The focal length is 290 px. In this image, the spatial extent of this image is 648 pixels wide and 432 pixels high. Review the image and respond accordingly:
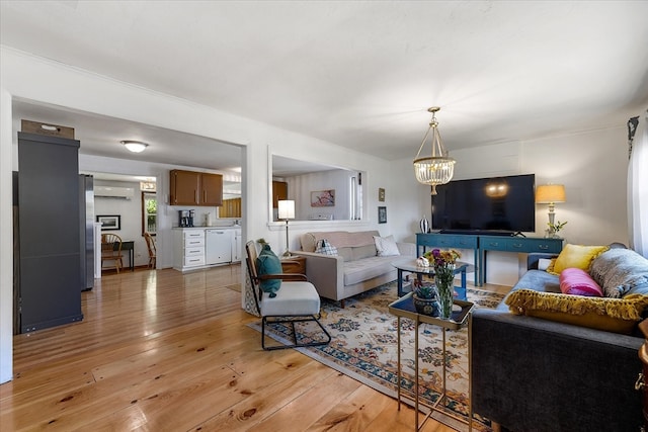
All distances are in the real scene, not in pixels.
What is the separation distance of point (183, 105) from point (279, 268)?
6.35 feet

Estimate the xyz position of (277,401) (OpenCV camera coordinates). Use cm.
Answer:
(-29, 117, 181)

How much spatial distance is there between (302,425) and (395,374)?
31.8 inches

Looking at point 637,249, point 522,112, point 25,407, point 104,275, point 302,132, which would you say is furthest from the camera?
point 104,275

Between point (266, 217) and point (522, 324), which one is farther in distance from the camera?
point (266, 217)

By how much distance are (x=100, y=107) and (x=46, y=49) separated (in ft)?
1.57

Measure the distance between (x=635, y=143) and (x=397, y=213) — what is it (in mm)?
3588

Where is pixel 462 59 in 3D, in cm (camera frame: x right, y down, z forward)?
(105, -119, 217)

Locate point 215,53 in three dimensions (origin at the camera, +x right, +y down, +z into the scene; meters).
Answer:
(-0.79, -1.19, 2.09)

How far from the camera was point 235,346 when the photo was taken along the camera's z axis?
2.56 metres

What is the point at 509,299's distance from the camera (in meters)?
1.49

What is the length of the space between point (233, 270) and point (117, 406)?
438 centimetres

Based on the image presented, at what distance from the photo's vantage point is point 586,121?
366cm

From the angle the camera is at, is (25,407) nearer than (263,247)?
Yes

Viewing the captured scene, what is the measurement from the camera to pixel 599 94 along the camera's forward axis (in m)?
2.82

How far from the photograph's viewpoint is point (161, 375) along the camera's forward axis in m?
2.10

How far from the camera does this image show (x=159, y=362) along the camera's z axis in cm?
229

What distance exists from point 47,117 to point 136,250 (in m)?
4.88

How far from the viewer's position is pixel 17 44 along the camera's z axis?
1968 mm

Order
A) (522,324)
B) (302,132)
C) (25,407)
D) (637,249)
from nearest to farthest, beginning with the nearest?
1. (522,324)
2. (25,407)
3. (637,249)
4. (302,132)

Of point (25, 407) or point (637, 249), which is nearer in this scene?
point (25, 407)

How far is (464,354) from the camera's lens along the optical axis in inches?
92.9

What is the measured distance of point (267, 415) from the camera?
169cm
